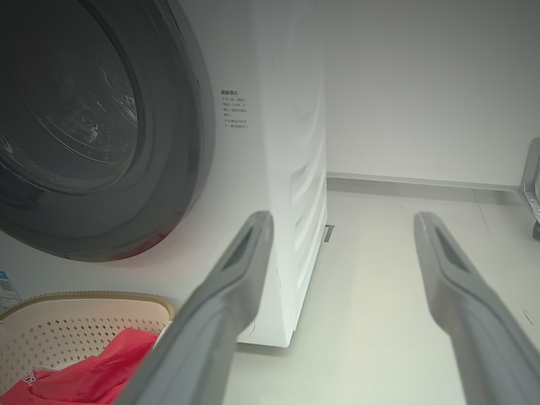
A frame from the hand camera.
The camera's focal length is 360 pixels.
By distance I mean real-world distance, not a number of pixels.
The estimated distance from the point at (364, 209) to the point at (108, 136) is 69.2cm.
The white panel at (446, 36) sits 76.6cm from the camera.
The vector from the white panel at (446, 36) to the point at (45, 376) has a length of 93.1cm.
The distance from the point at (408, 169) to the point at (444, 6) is 38.9cm.
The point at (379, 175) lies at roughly 97.9cm from the camera.
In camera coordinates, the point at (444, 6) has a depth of 74.3cm.
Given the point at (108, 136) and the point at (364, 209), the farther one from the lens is the point at (364, 209).
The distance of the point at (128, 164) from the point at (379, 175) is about 68.0cm.
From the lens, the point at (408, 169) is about 94.4cm away.
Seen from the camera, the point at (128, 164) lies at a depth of 50.1cm.
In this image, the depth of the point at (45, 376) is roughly 46.8cm.
